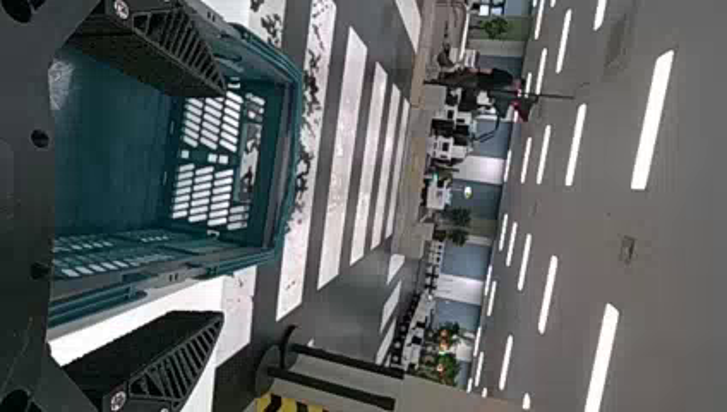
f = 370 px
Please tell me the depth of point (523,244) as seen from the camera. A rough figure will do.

29 feet

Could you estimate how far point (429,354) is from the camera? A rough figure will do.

33 feet

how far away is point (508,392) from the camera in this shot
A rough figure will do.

25 feet

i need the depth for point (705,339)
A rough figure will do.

8 feet

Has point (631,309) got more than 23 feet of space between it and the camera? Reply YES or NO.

NO

